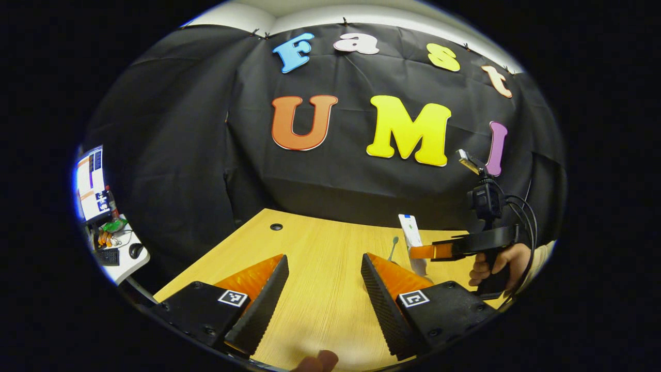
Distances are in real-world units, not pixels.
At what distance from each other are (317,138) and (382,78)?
447 millimetres

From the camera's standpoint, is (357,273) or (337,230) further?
(337,230)

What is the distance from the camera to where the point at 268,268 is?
0.366 ft

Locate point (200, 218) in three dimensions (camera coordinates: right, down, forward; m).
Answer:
(-0.552, 0.143, 0.540)

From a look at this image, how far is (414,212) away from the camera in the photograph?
0.659 meters

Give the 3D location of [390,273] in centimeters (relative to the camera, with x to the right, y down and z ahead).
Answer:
(4.6, 7.2, 10.4)

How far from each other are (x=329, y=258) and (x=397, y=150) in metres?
0.529

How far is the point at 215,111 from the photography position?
1.640 ft

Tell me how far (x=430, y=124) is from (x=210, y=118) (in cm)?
92.3

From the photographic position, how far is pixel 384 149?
2.058 ft

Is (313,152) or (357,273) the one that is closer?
(357,273)

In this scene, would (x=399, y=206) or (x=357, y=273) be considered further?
(x=399, y=206)

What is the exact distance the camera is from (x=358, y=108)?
2.025 ft

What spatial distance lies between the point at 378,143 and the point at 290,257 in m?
0.575

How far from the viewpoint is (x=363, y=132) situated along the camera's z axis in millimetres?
633

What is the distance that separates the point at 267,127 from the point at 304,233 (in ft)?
1.772

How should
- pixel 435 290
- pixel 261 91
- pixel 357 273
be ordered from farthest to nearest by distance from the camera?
pixel 261 91 > pixel 357 273 > pixel 435 290

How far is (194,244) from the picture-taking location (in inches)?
20.08

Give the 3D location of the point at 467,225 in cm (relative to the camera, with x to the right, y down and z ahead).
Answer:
(71.9, 21.1, 62.0)

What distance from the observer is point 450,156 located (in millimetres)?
560

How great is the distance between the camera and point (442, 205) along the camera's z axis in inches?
24.65

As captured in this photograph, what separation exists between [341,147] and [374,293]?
0.630m

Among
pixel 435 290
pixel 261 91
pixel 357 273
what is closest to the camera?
pixel 435 290
